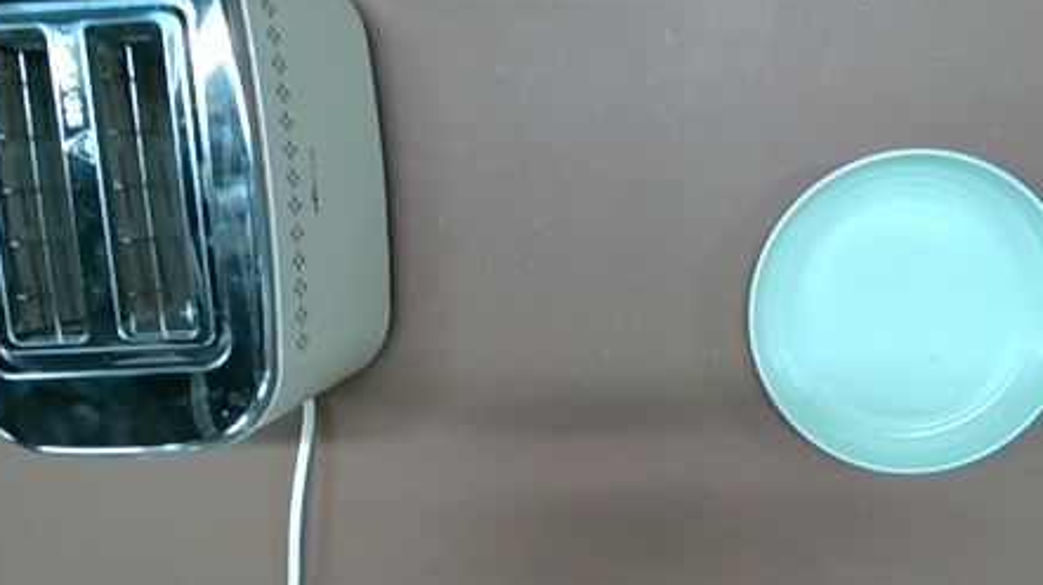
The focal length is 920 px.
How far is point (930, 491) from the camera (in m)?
0.593
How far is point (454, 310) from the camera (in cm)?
58.9
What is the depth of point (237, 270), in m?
0.404
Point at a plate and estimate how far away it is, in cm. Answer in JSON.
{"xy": [916, 293], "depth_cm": 57.0}
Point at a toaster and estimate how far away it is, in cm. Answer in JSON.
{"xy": [145, 114], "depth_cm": 43.6}
